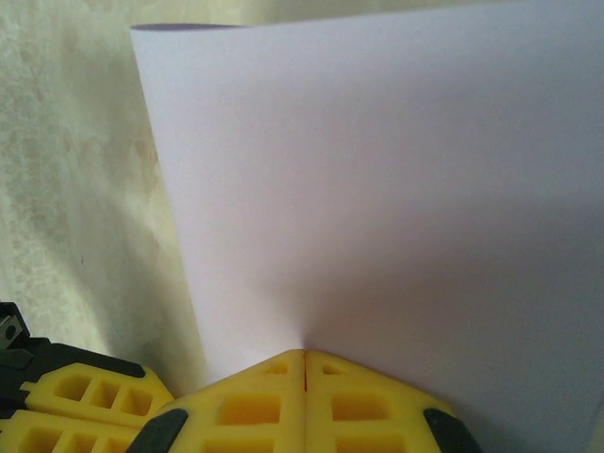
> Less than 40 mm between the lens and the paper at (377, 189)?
no
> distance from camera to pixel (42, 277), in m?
0.302 m.
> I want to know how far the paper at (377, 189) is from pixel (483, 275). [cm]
My estimate is 2.3 cm.
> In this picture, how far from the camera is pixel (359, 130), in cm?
Pixel (359, 130) sits about 6.9 cm away.
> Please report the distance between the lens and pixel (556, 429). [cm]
Roughly 5.9 cm.
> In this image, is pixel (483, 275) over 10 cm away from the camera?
no
